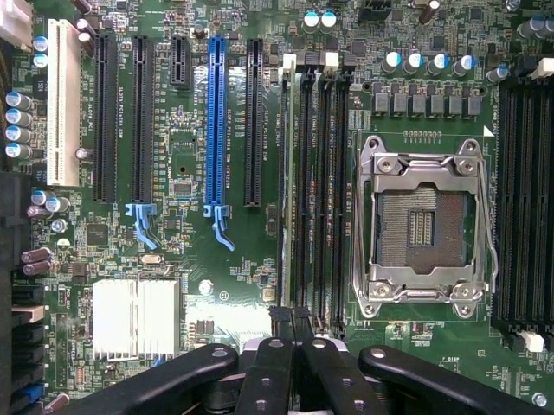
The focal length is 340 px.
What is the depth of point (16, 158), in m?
0.187
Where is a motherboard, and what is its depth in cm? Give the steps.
Location: (231, 160)
Endpoints: (22, 204), (547, 204)
Apparent size = 547 - 22 = 525 px
True size ≈ 29.3 cm
Distance = focal length · true size / apparent size = 340 · 29.3 / 525 = 19.0 cm
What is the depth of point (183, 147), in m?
0.191
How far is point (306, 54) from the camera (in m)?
0.174
